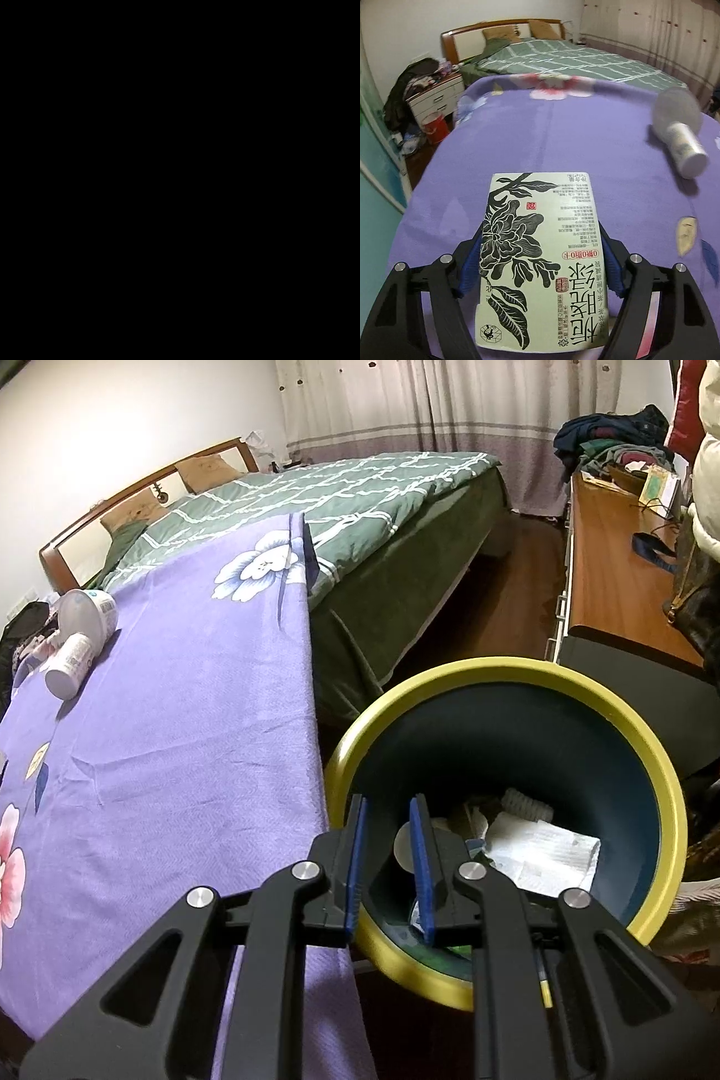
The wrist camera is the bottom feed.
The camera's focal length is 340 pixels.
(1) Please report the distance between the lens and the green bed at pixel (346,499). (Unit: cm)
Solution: 103.4 cm.
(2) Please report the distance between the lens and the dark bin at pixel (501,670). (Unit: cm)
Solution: 23.5 cm.
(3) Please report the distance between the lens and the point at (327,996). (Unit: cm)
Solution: 8.8 cm.
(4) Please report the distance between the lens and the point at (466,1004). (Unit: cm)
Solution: 10.9 cm.
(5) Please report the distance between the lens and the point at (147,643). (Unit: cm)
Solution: 29.1 cm.
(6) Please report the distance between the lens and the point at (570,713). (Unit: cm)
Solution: 22.3 cm.
